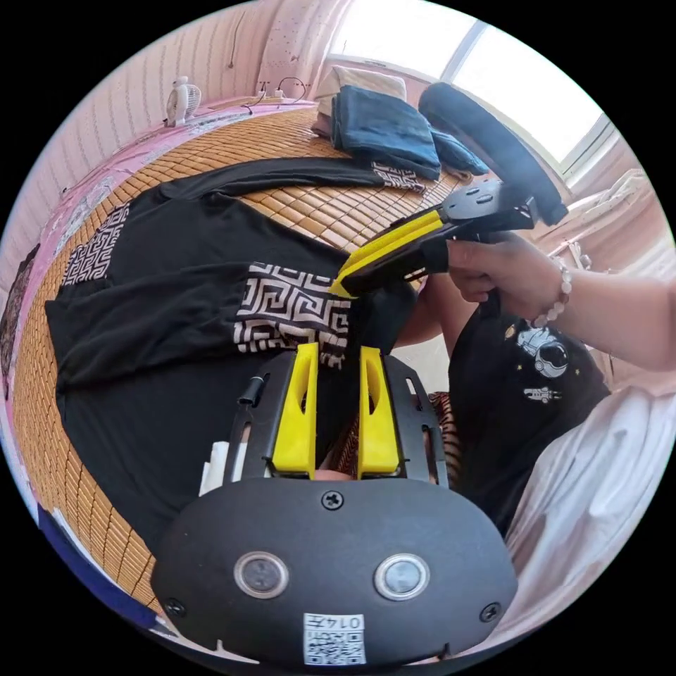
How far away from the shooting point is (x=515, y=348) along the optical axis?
17.3cm

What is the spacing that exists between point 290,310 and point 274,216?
0.549 feet

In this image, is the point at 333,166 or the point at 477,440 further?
the point at 333,166

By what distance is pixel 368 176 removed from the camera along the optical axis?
1.014ft

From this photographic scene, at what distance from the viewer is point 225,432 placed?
0.16 m

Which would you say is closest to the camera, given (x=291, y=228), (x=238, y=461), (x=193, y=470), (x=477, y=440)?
(x=238, y=461)

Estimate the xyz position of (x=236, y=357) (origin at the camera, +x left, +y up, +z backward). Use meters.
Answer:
(0.104, -0.013, -0.180)

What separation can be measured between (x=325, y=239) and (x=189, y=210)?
23.8 centimetres

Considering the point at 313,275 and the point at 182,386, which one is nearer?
the point at 182,386

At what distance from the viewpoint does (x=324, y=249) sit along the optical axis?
9.29 inches

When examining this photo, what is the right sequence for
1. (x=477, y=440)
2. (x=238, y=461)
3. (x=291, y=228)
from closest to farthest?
(x=238, y=461), (x=477, y=440), (x=291, y=228)

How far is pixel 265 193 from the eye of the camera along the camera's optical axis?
10.12 inches

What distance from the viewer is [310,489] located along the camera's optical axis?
0.05m

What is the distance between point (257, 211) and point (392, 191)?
0.899 feet

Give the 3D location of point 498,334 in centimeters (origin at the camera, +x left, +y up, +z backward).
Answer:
(-18.8, 1.2, -19.5)

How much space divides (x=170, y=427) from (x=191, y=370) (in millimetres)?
63

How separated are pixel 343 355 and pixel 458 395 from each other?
0.547ft

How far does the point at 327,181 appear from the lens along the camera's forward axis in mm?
284

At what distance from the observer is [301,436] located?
0.223ft

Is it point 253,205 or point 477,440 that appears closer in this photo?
point 477,440

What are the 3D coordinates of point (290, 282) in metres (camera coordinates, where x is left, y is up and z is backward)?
(0.057, 0.069, -0.211)

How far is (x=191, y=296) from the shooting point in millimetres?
185

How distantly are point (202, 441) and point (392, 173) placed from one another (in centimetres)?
57.9
